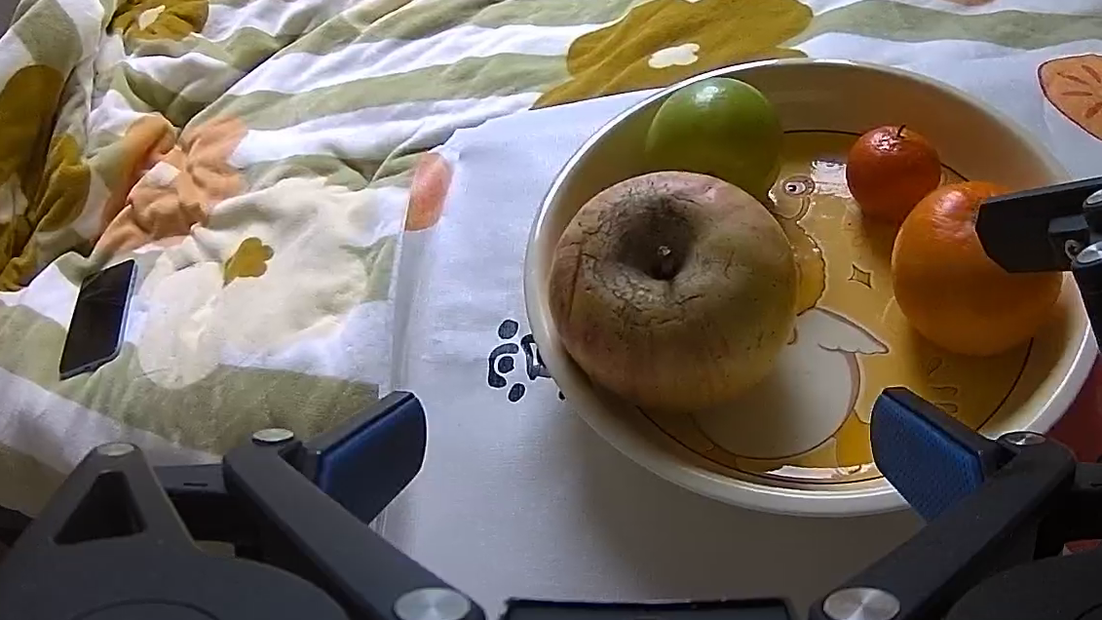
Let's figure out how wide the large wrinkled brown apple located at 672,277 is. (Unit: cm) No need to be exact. 7
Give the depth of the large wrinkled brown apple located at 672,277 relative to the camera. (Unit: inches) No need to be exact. 8
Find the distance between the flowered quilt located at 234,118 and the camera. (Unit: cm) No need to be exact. 76
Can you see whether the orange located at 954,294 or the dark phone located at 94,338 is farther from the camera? dark phone
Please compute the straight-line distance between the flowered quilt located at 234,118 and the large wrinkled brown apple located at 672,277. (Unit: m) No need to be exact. 0.77
